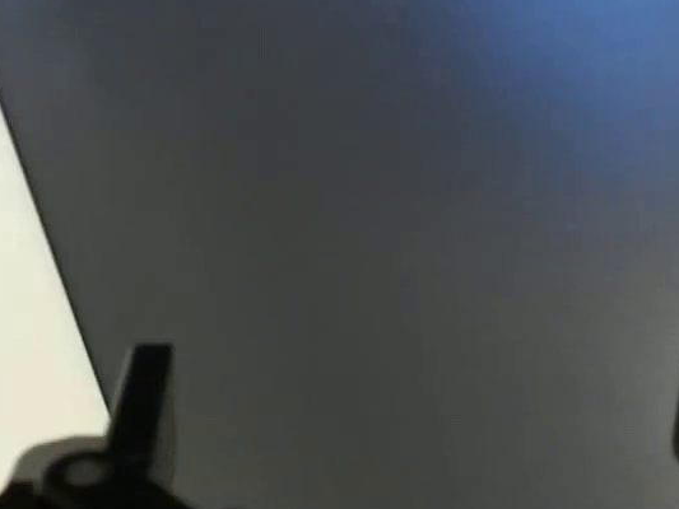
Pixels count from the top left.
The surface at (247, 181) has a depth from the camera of 41.2 cm.
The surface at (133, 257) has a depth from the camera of 41.8 cm.
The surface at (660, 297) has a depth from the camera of 42.0 cm.
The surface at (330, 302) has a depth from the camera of 42.3 cm.
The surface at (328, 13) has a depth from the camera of 39.8 cm.
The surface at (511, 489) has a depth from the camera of 44.0 cm.
